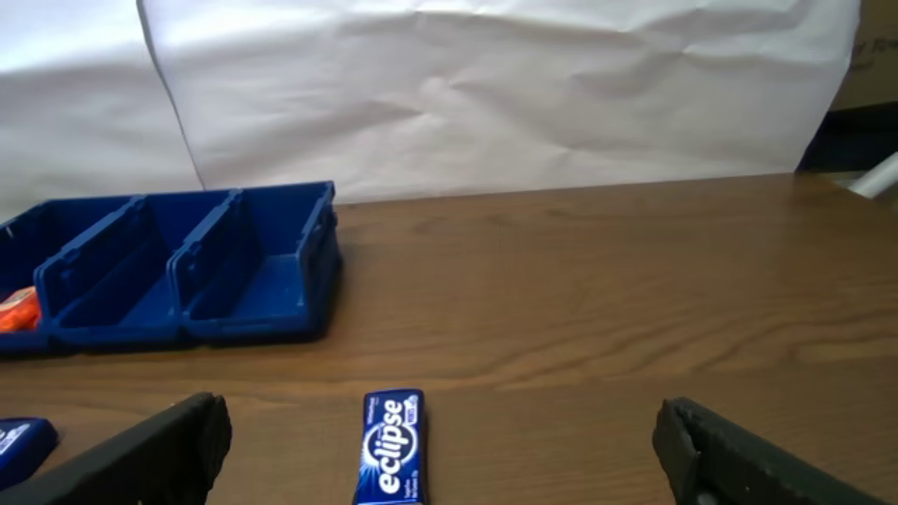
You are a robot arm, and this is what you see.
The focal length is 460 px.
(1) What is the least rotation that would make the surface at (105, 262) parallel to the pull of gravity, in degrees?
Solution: 1
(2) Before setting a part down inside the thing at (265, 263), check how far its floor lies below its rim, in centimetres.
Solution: 8.0
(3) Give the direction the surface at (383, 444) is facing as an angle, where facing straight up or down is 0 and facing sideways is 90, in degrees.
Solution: 1
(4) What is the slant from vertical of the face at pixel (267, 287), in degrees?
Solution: 89
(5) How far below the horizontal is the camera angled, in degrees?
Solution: 30
